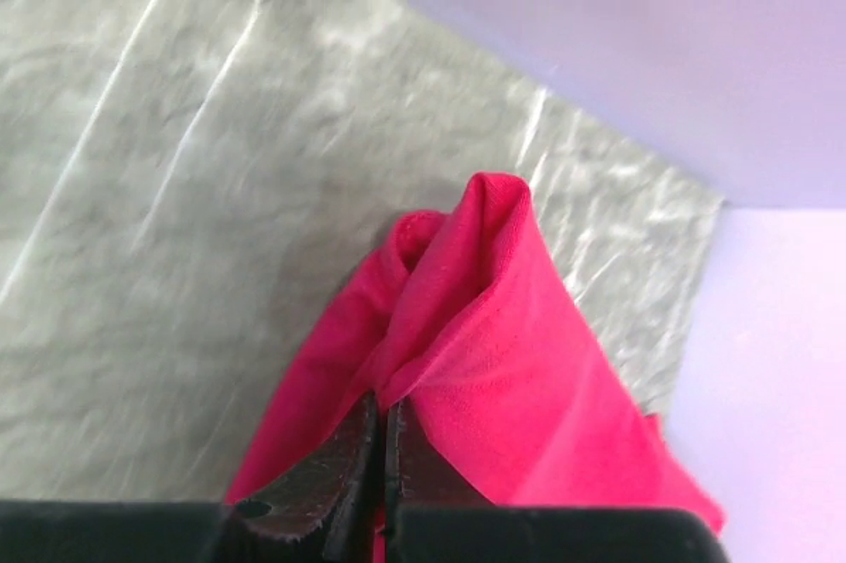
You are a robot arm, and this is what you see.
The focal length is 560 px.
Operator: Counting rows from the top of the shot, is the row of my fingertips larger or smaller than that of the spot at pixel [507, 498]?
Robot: smaller
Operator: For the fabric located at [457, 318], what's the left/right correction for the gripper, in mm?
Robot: 20 millimeters right
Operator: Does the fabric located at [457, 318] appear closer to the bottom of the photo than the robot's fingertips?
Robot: no
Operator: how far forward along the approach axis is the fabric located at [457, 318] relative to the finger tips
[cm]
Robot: 1.9 centimeters
